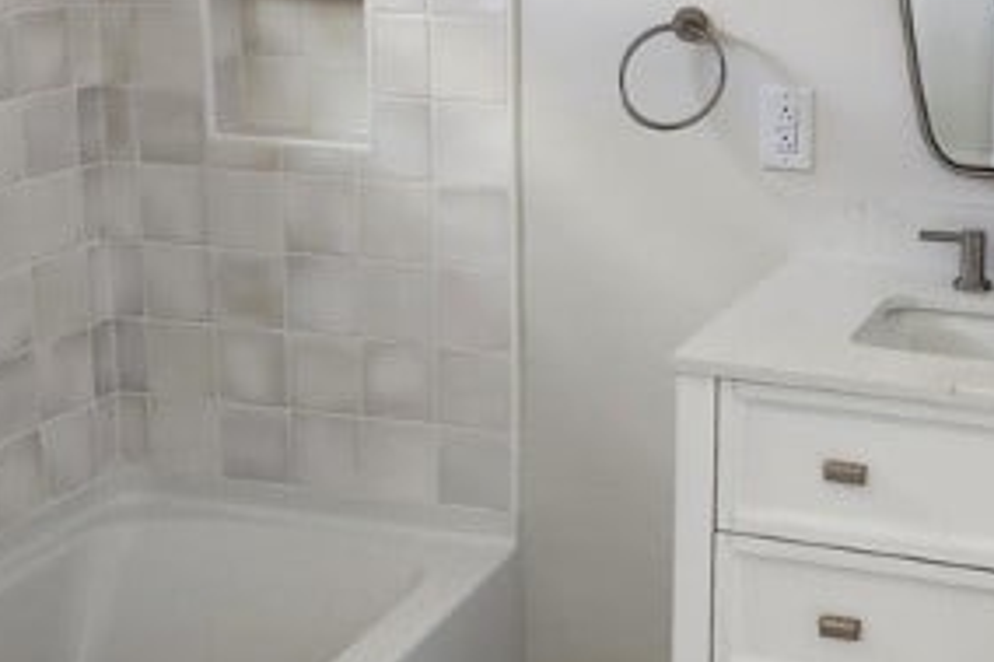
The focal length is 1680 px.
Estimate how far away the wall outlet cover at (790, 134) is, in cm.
244.7
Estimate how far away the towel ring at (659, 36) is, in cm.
247.7
